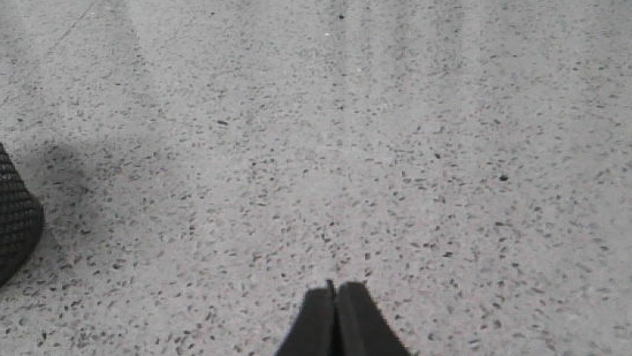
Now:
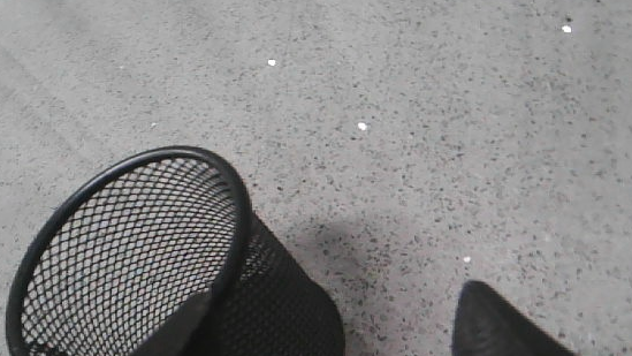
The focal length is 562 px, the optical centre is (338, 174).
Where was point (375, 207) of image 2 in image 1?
[121, 132]
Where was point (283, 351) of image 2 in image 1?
out of view
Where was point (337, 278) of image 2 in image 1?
[55, 186]
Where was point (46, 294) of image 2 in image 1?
out of view
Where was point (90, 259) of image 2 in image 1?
out of view
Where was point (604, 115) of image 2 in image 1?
[354, 73]
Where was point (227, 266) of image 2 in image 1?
moved
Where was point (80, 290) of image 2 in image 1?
out of view
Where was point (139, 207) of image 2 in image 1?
out of view
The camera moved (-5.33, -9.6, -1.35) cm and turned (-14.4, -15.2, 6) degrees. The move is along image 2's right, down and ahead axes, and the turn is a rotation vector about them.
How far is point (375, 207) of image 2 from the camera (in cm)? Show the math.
Same point in image 1: (121, 132)
Lens distortion: small
Corrected for the turn = (121, 132) rotated by (14.4, 15.2, -6) degrees = (264, 7)
Shift in y = 7 - 207 = -200 px
Pixels from centre = 7 - 174 = -167 px
Depth = (focal length * move down - pixels from centre * move ahead) / shift = (562 * (-9.6) - (-167) * (-1.35)) / (-200) = (-5395.2 - 225.45) / (-200) = -5620.65 / (-200) = 28.1 cm
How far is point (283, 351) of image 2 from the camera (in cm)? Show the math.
Same point in image 1: out of view, so can't triangulate
Estimated depth: about 20.0 cm
